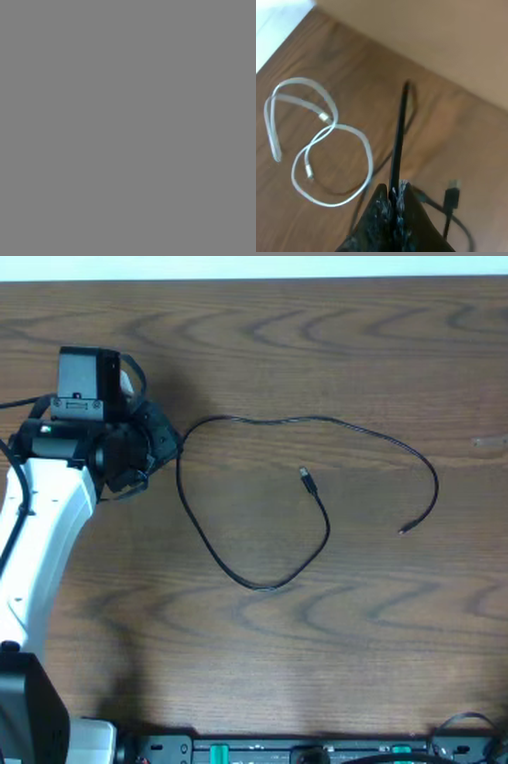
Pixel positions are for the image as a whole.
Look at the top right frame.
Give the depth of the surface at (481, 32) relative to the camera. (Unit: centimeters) 21.0 centimeters, roughly.
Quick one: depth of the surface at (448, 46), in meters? It's roughly 0.267 meters from the lens.
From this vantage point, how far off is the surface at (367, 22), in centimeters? I'd estimate 35.2 centimeters.
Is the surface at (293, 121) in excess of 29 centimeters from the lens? yes
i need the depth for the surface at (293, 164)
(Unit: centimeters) I'd estimate 36.3 centimeters.
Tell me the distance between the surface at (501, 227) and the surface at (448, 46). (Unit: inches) roughly 9.4 inches
